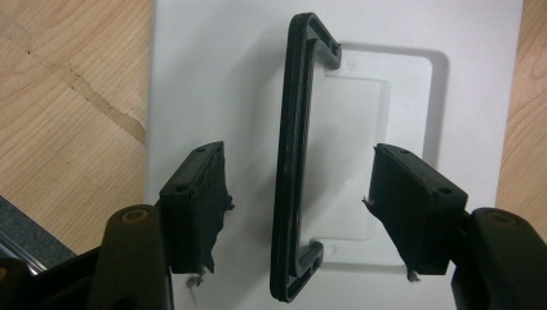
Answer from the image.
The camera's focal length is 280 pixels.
The vector from the surface at (503, 178) to the surface at (296, 190) has a length of 14.2 cm.
Between the surface at (296, 190) and the surface at (225, 296), the one more in the foreground is the surface at (296, 190).
The surface at (503, 178) lies at roughly 16.3 cm from the camera.
